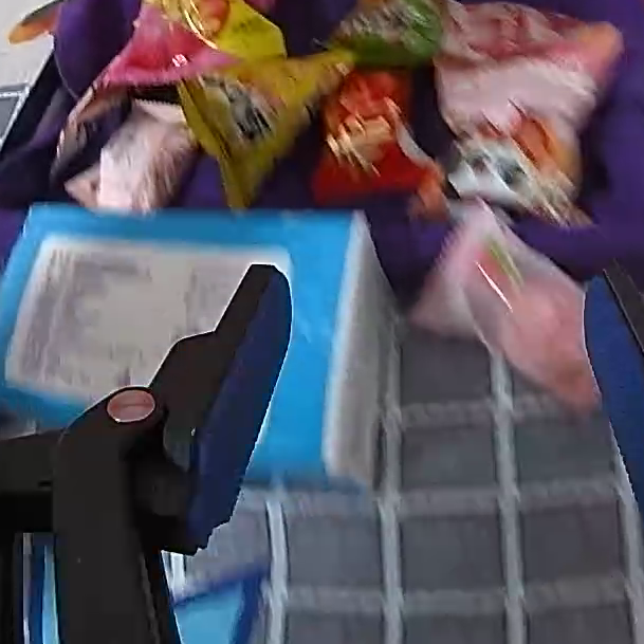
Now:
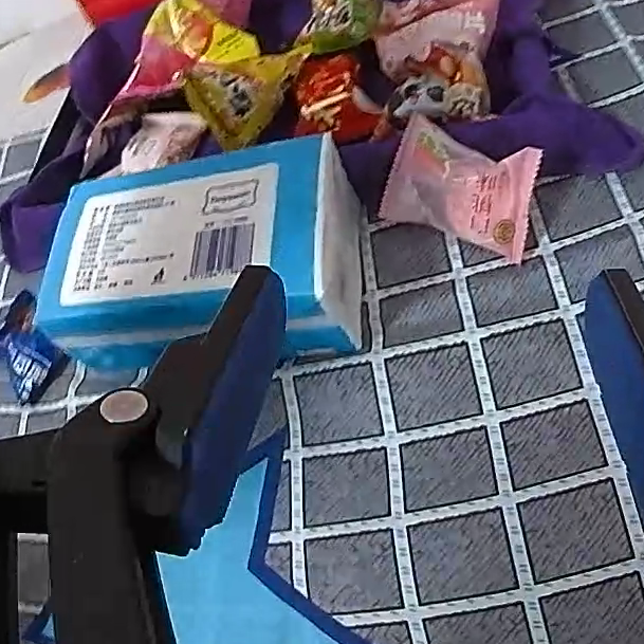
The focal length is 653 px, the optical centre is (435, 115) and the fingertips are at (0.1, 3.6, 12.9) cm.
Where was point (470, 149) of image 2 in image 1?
[545, 261]
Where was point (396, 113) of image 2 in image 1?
[452, 181]
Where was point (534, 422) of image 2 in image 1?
[565, 615]
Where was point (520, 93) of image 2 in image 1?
[615, 183]
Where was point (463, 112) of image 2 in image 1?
[546, 212]
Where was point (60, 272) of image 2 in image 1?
[8, 330]
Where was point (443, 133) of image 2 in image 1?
[515, 236]
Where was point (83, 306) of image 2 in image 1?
[29, 392]
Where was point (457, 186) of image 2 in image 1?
[522, 307]
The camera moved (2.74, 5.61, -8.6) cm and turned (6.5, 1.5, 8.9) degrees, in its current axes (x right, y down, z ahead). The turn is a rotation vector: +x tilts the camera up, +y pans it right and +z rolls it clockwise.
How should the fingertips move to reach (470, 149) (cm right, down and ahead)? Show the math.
In image 1: (545, 261)
Lens distortion: small
With the camera's turn undone = (545, 261) rotated by (-6.5, -1.5, -8.9) degrees = (558, 322)
Shift in y = 322 − 149 = 173 px
Pixels from centre = 322 − 115 = 207 px
Depth = (focal length × move down − pixels from centre × move ahead) / shift = (653 × 5.61 − 207 × (-8.6)) / 173 = (3663.33 − (-1780.2)) / 173 = 5443.53 / 173 = 31.5 cm
Right of the camera = (x − centre x) × depth / focal length = (470 − 435) × 31.5 / 653 = 1.7 cm
Down from the camera = (y − centre y) × depth / focal length = (149 − 115) × 31.5 / 653 = 1.6 cm
From the fingertips = (right, down, depth) − fingertips = (1.7, 1.6, 31.5) − (0.1, 3.6, 12.9) = (1.6, -2.0, 18.6) cm
Between the fingers? no
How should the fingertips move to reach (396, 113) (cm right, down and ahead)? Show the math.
In image 1: (452, 181)
Lens distortion: small
With the camera's turn undone = (452, 181) rotated by (-6.5, -1.5, -8.9) degrees = (451, 255)
Shift in y = 255 − 113 = 142 px
Pixels from centre = 255 − 115 = 140 px
Depth = (focal length × move down − pixels from centre × move ahead) / shift = (653 × 5.61 − 140 × (-8.6)) / 142 = (3663.33 − (-1204)) / 142 = 4867.33 / 142 = 34.3 cm
Right of the camera = (x − centre x) × depth / focal length = (396 − 435) × 34.3 / 653 = -2.0 cm
Down from the camera = (y − centre y) × depth / focal length = (113 − 115) × 34.3 / 653 = -0.1 cm
From the fingertips = (right, down, depth) − fingertips = (-2.0, -0.1, 34.3) − (0.1, 3.6, 12.9) = (-2.1, -3.7, 21.4) cm
Between the fingers? no
